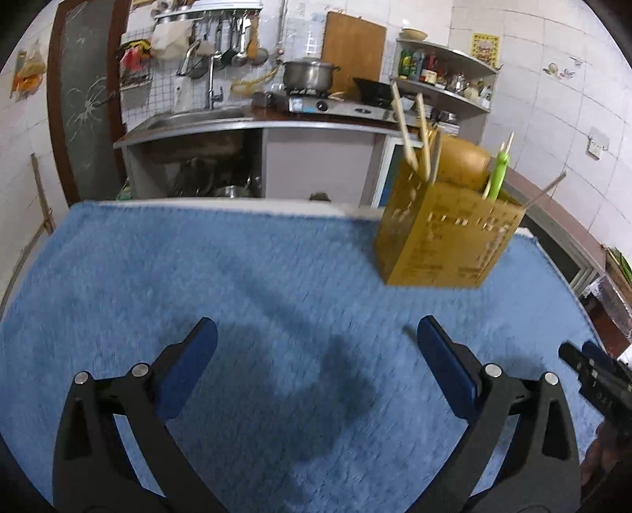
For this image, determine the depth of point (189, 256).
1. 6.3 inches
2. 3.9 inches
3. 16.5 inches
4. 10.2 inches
4. 10.2 inches
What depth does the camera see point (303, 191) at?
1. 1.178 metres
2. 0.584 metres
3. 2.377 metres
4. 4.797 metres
1. 1.178 metres
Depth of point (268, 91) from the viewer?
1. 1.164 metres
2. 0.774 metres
1. 1.164 metres
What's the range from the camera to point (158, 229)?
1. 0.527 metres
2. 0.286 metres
2. 0.286 metres
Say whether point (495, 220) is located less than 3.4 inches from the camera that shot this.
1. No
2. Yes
1. No
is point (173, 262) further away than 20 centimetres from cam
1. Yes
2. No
1. Yes
